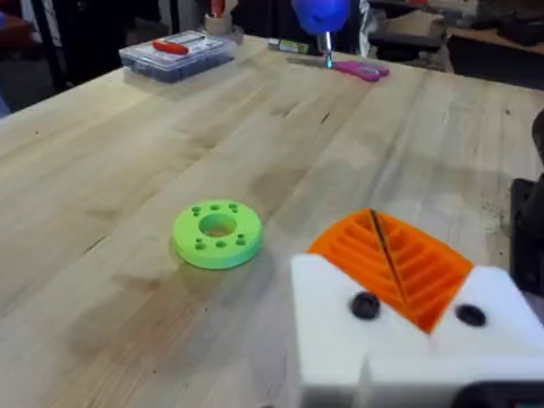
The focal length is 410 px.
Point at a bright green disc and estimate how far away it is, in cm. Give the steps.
Location: (219, 227)
Edges: (172, 234), (261, 234)
Apparent size = 261 - 172 = 89 px
True size: about 8.7 cm
Distance from the camera = focal length * true size / apparent size = 410 * 8.7 / 89 = 40.1 cm
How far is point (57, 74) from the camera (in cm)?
269.5
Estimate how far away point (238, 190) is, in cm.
50.1
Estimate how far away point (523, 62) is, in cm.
178.1
